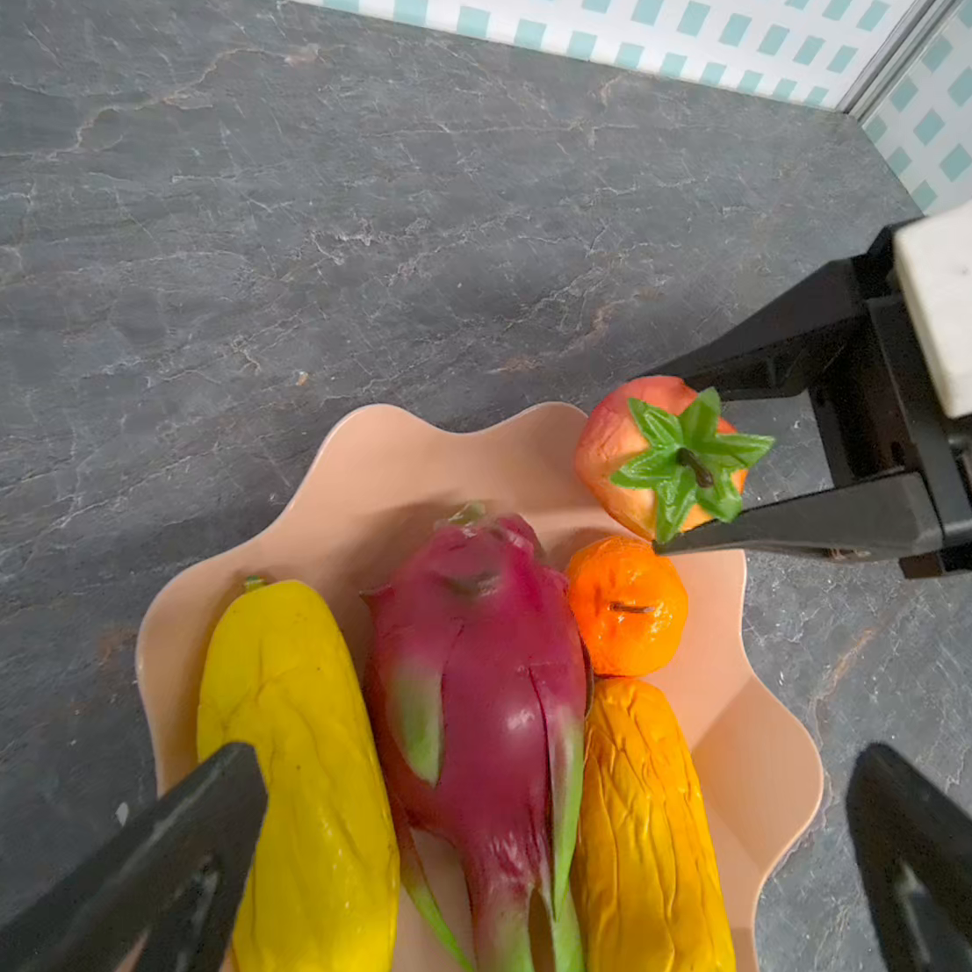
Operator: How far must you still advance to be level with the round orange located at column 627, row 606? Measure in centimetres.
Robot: 13.4 centimetres
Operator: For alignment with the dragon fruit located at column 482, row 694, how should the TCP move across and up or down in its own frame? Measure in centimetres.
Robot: left by 2.0 centimetres / down by 6.4 centimetres
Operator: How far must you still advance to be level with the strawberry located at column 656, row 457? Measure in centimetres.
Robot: 9.7 centimetres
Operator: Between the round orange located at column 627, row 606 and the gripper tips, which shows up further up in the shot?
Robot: the round orange located at column 627, row 606
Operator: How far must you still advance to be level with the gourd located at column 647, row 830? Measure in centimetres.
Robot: 6.6 centimetres
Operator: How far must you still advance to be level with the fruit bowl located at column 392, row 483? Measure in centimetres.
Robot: 16.3 centimetres
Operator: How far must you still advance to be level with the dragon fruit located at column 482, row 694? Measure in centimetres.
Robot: 7.4 centimetres
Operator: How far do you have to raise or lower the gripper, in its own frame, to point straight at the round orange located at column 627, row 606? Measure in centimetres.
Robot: down by 8.2 centimetres
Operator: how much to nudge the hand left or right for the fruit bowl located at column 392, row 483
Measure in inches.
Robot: left by 2.6 inches
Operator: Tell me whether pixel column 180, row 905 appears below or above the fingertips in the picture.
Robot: below
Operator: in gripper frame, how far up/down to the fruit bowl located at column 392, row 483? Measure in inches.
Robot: down by 1.6 inches
